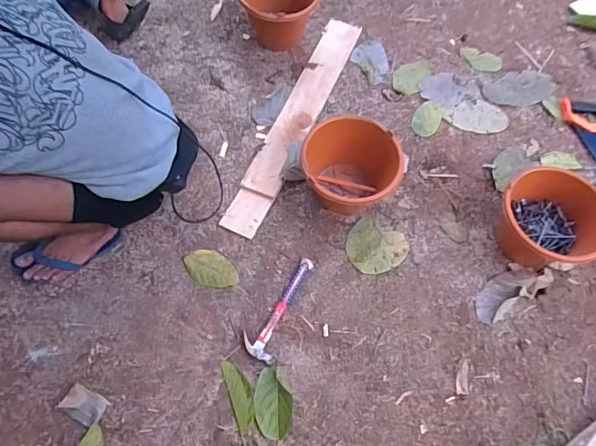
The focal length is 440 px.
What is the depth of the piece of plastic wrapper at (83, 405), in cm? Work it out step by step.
Edges: (67, 393), (101, 417)
Physical size parallel to the image plane ~ 9.2 cm
Size in pixels = sqrt((101 - 67)**2 + (417 - 393)**2) = 42 px
Distance = focal length * physical size / size in pixels = 440 * 9.2 / 42 = 96.4 cm
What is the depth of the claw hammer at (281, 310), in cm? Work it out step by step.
Edges: (304, 257), (258, 360)
Physical size parallel to the image plane ~ 27.4 cm
Size in pixels = sqrt((304 - 258)**2 + (360 - 257)**2) = 113 px
Distance = focal length * physical size / size in pixels = 440 * 27.4 / 113 = 106.7 cm
